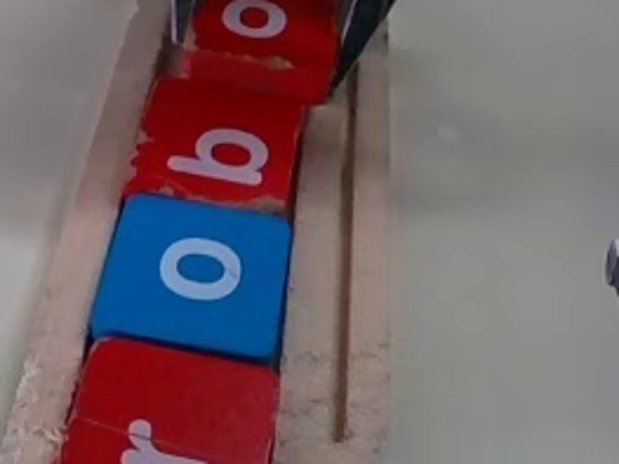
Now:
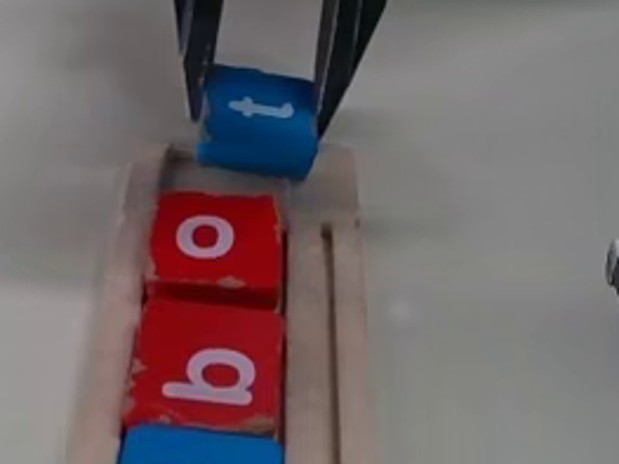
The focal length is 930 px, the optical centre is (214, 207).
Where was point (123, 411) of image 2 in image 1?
[123, 180]
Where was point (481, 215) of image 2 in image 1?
[538, 52]
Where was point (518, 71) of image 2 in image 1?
out of view
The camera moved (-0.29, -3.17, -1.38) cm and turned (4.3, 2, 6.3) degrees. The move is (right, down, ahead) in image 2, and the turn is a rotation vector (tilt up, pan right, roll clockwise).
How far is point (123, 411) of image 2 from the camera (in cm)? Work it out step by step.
Same point in image 1: (123, 180)
Lens distortion: small
Corrected for the turn = (123, 180) rotated by (-4.3, -2, -6.3) degrees = (91, 262)
Disparity in y = 262 - 411 = -149 px
Pixels from centre = 262 - 207 = 55 px
Depth = (focal length * move down - pixels from centre * move ahead) / disparity = (930 * (-3.17) - 55 * (-1.38)) / (-149) = (-2948.1 - (-75.9)) / (-149) = -2872.2 / (-149) = 19.3 cm
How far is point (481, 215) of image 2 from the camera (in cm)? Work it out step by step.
Same point in image 1: (538, 52)
Lens distortion: small
Corrected for the turn = (538, 52) rotated by (-4.3, -2, -6.3) degrees = (484, 92)
Disparity in y = 92 - 215 = -123 px
Pixels from centre = 92 - 207 = -115 px
Depth = (focal length * move down - pixels from centre * move ahead) / disparity = (930 * (-3.17) - (-115) * (-1.38)) / (-123) = (-2948.1 - 158.7) / (-123) = -3106.8 / (-123) = 25.3 cm
